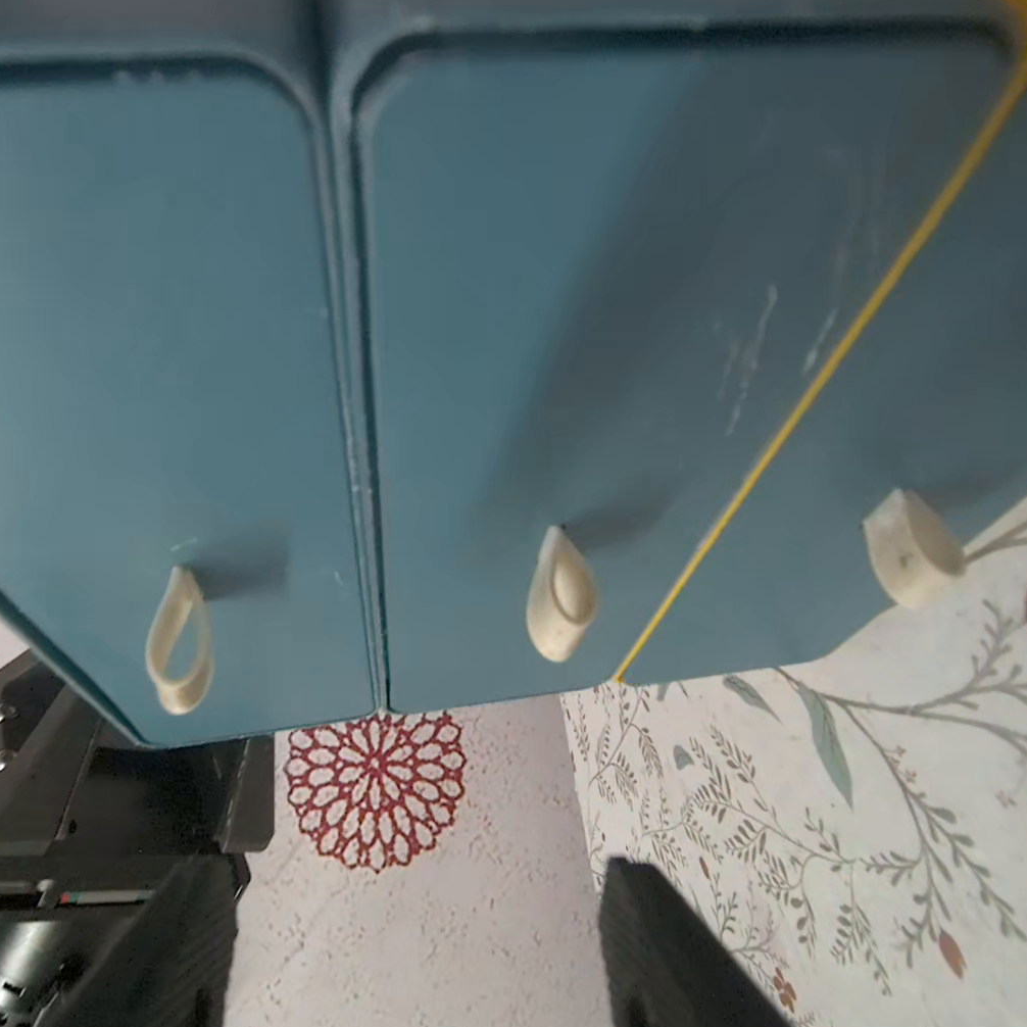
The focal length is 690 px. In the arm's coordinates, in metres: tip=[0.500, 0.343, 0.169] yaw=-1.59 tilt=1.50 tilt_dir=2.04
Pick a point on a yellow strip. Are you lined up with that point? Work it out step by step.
Yellow strip: pixel (1024, 75)
Where the gripper would land, going straight down: right of the picture
Offset right in the picture ≈ -0.059 m
Offset up in the picture ≈ 0.073 m
Picture right, in the arm's axes = (cos(yaw), sin(yaw)) = (cos(-1.59), sin(-1.59)) = (-0.019, -1.000)
Picture up, in the arm's axes = (-sin(yaw), cos(yaw)) = (1.000, -0.019)
Move = offset right × picture right + offset up × picture up = -0.059 × (-0.019, -1.000) + 0.073 × (1.000, -0.019) = (0.074, 0.058) m
New position = tip + move = (0.500, 0.343) + (0.074, 0.058) = (0.574, 0.401) m
Distance to move = √(0.074² + 0.058²) = 0.094 m
Lined up (within 0.02 m)? 0.094 ≥ 0.02, so no
